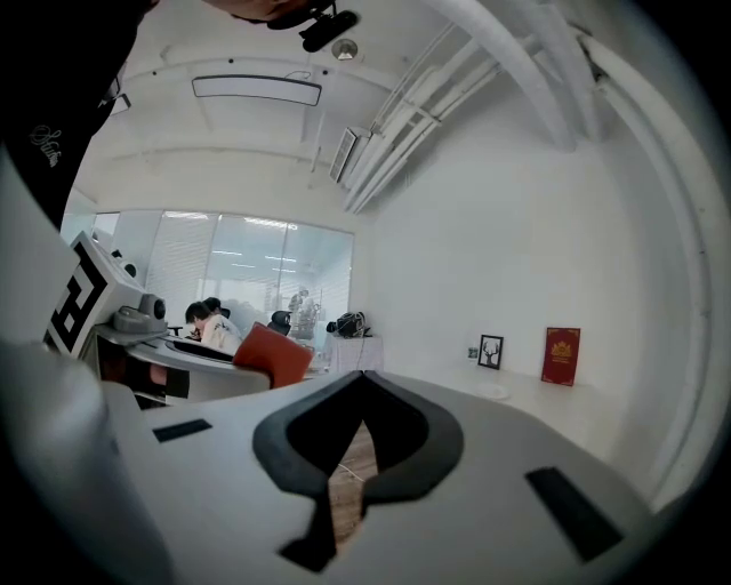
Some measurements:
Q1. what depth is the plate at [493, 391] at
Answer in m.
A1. 0.59m.

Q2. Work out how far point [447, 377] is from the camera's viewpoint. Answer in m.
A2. 0.81m.

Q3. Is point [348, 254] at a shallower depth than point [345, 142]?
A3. No.

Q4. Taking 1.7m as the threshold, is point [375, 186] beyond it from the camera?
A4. Yes.

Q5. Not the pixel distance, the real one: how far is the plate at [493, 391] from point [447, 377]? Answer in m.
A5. 0.26m.

